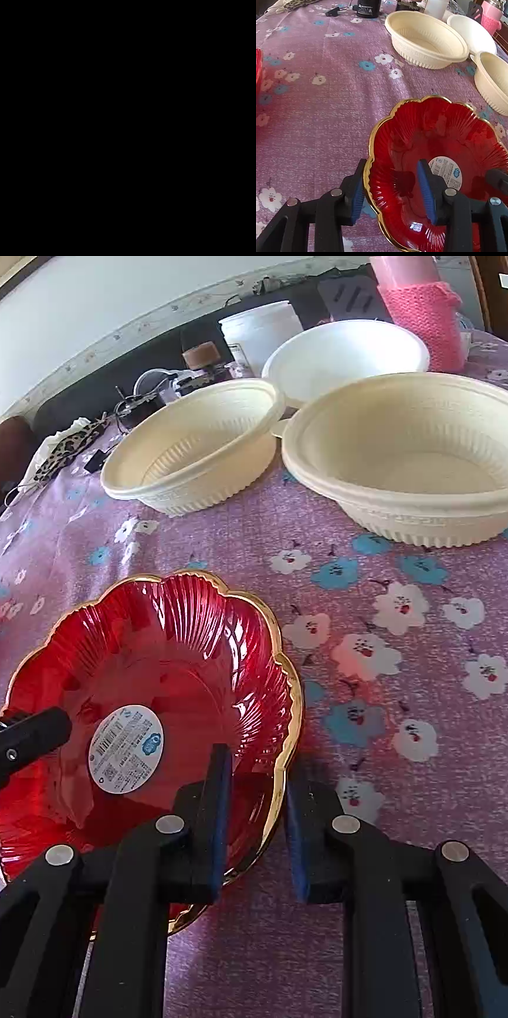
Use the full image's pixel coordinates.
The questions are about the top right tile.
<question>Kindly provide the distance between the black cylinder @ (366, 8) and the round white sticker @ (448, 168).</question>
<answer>36.3 cm</answer>
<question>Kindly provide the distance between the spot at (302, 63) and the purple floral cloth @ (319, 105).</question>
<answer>8.7 cm</answer>
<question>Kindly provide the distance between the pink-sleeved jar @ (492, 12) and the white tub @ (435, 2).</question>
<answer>17.1 cm</answer>
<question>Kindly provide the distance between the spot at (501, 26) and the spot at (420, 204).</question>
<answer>49.5 cm</answer>
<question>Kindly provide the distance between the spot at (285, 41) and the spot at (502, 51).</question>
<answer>65.0 cm</answer>
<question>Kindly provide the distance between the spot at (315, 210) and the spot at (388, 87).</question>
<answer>15.7 cm</answer>
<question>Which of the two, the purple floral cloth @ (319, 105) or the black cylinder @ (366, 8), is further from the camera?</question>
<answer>The black cylinder</answer>
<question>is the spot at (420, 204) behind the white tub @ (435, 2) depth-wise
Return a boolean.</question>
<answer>False</answer>
